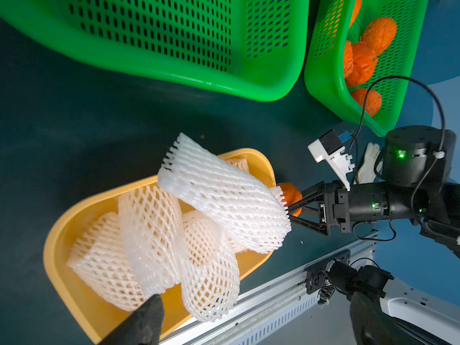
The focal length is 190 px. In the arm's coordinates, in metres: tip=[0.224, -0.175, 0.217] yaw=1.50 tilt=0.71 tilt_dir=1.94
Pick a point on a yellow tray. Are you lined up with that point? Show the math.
Yellow tray: at (80, 302)
Spot straight below the gripper: (178, 218)
Gap right in the picture ≈ -0.084 m
Gap up in the picture ≈ -0.058 m
Picture right, in the arm's axes = (cos(yaw), sin(yaw)) = (cos(1.50), sin(1.50)) = (0.071, 0.997)
Picture up, in the arm's axes = (-sin(yaw), cos(yaw)) = (-0.997, 0.071)
Move = gap right × picture right + gap up × picture up = -0.084 × (0.071, 0.997) + (-0.058) × (-0.997, 0.071) = (0.052, -0.088) m
Goal = tip + move = (0.224, -0.175) + (0.052, -0.088) = (0.276, -0.263) m
Length of the move = √(0.052² + (-0.088)²) = 0.102 m
Lined up (within 0.02 m)? 0.102 ≥ 0.02, so no
